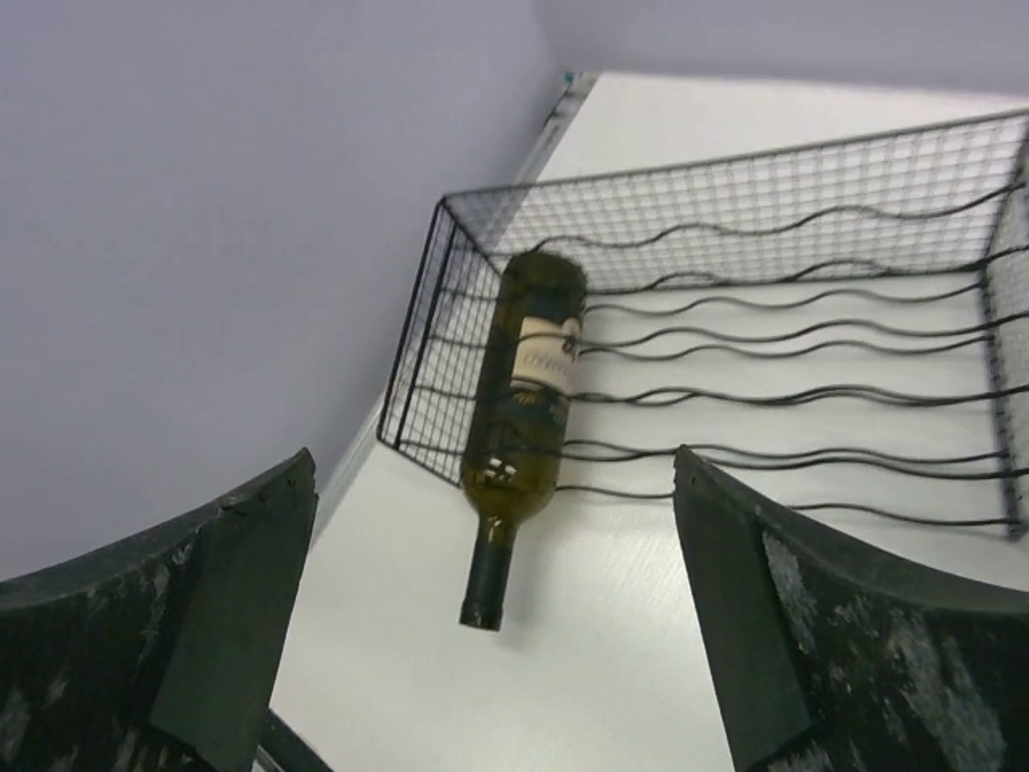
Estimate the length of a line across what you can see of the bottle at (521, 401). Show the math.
True size ≈ 28.9 cm
Edges: (480, 628), (548, 253)
Size in the image = √((548 − 480)² + (628 − 253)²) = 381 px
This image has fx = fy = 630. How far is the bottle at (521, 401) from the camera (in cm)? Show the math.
Depth = focal length × true size / size in the image = 630 × 28.9 / 381 = 47.8 cm
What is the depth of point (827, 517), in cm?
42.2
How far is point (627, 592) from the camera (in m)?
0.452
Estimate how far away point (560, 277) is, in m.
0.505
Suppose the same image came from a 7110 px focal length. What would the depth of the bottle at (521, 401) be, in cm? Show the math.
Depth = focal length × true size / size in the image = 7110 × 28.9 / 381 = 539.3 cm
